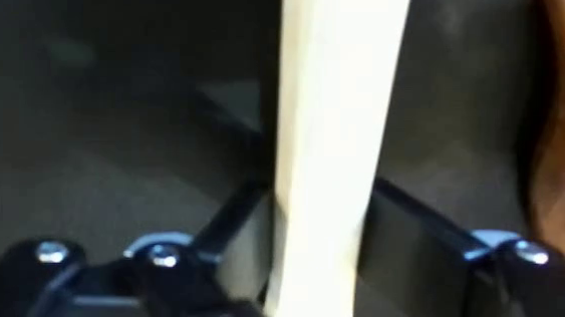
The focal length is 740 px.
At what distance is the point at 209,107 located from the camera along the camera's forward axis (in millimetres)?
163

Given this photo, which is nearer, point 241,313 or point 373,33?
point 241,313

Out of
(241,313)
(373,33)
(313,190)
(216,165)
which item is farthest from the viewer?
(216,165)

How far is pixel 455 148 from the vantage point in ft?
0.59

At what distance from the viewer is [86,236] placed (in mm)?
178

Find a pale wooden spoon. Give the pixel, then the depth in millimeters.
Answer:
[345,8], 126 millimeters

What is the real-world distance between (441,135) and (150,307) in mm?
92

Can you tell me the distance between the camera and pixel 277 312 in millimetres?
102

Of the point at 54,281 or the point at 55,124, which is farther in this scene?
the point at 55,124

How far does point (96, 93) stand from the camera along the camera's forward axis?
0.16 meters

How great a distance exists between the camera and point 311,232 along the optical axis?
0.16 meters

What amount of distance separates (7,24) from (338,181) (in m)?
0.07

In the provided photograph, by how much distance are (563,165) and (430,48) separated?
39 millimetres

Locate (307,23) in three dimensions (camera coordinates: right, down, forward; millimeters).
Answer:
(4, -24, 130)

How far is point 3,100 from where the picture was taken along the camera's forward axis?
154 mm

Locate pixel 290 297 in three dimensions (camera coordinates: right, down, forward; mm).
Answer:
(1, 20, 106)

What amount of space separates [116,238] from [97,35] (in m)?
0.06

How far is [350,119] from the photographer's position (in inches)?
5.48
